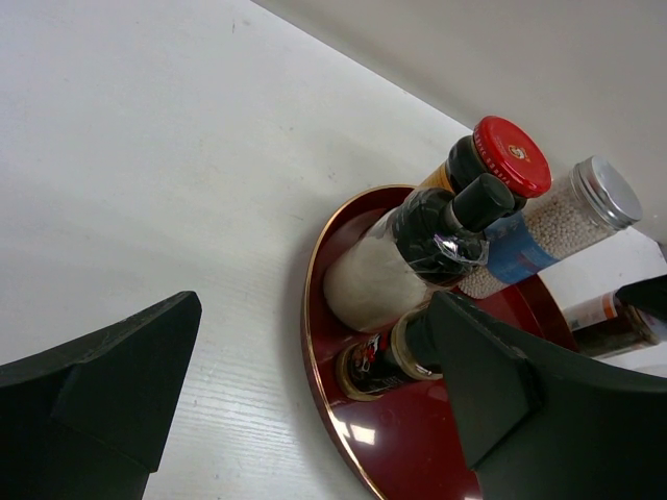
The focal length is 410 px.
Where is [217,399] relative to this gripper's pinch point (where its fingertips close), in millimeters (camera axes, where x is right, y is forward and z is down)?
(-60, 90, 69)

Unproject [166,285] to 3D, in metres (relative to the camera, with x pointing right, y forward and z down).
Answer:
(-0.101, 0.256, 0.019)

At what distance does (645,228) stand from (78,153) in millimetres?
909

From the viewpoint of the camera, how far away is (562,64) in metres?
0.52

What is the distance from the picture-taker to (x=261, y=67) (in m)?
0.41

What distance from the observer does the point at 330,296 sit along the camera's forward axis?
11.78 inches

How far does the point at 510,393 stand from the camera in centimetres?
8.6

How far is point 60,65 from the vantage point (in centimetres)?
29.5

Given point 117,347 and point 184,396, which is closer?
point 117,347

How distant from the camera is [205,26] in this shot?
0.40 m

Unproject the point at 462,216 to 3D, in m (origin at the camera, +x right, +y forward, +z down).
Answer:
(0.075, 0.222, -0.022)

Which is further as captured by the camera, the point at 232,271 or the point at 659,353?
the point at 659,353

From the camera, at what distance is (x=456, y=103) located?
582 mm

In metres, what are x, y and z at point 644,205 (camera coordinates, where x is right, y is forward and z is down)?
(0.562, 0.708, -0.088)

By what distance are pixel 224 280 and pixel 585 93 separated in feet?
1.82

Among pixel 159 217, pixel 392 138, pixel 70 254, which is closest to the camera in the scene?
pixel 70 254

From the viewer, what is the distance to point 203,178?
1.013ft

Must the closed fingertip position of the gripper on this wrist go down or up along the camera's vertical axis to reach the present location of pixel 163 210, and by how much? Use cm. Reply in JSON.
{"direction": "up", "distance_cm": 4.8}

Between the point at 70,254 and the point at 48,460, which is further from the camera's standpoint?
the point at 70,254

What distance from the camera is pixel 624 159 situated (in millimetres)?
633

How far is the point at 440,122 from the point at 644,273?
42.0 cm

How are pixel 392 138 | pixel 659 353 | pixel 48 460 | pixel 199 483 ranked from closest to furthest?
pixel 48 460
pixel 199 483
pixel 392 138
pixel 659 353

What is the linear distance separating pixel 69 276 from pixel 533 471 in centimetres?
24.4

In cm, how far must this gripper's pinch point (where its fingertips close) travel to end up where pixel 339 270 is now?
14.7

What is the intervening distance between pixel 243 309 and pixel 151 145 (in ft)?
0.47

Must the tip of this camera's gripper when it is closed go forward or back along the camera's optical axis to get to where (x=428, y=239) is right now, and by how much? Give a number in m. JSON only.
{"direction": "forward", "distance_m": 0.075}

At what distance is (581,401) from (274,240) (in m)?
0.27
